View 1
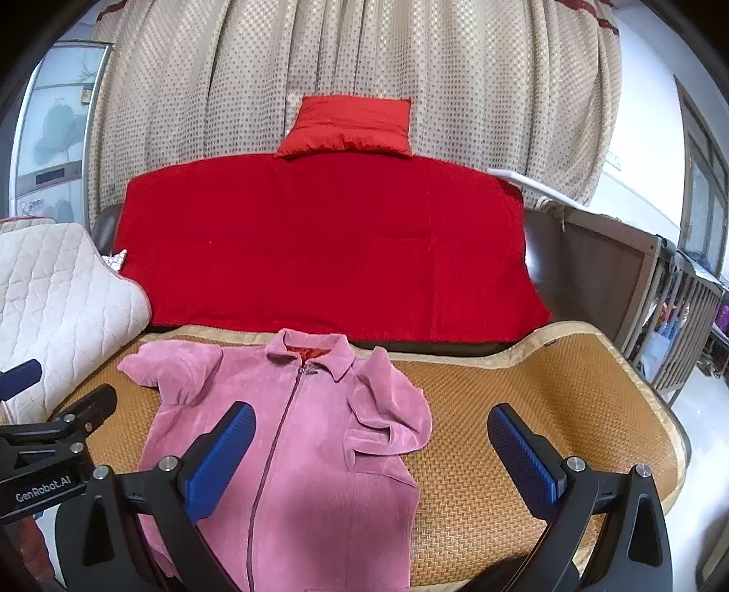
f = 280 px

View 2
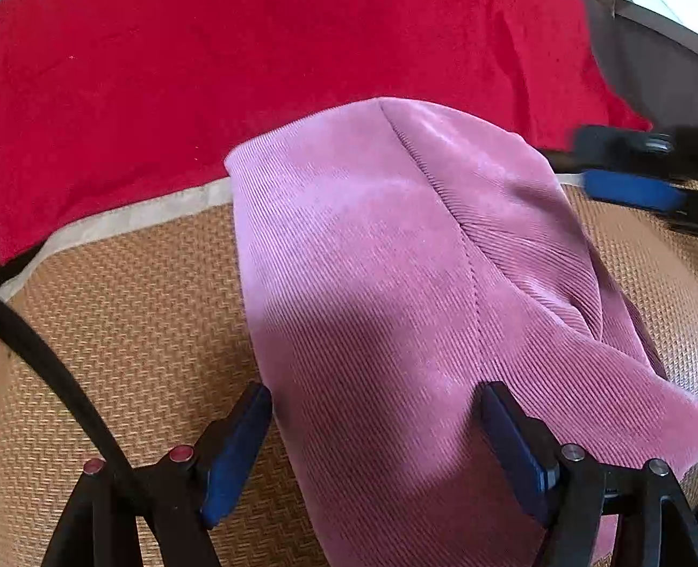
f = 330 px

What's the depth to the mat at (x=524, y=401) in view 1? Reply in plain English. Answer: Roughly 0.523 meters.
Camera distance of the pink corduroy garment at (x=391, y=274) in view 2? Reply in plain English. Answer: Depth: 0.128 meters.
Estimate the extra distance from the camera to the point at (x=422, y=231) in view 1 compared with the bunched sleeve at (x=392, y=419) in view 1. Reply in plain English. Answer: About 0.259 meters further away.
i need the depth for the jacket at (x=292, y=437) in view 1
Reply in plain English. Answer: Roughly 0.389 meters from the viewpoint.
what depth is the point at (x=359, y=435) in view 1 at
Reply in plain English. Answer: Around 0.398 meters.
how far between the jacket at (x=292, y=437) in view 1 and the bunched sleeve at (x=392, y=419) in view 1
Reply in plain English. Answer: About 0.158 meters, straight-line.
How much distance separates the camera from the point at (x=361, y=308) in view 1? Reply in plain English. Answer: 0.658 meters from the camera.
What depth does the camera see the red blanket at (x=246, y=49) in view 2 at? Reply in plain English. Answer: About 0.267 meters from the camera.
